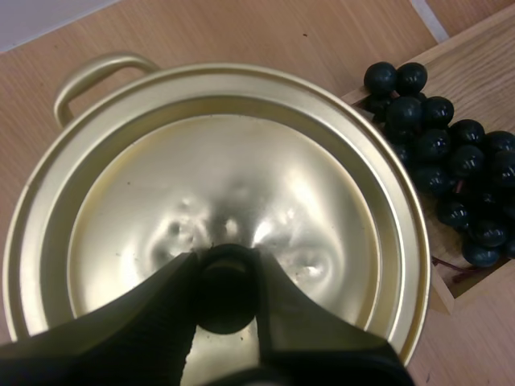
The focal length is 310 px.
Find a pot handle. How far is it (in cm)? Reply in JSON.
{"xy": [97, 72], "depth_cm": 12.9}
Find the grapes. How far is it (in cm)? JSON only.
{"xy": [451, 169], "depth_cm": 18.8}
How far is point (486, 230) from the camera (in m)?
0.19
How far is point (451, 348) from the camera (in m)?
0.22
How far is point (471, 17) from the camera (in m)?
0.26
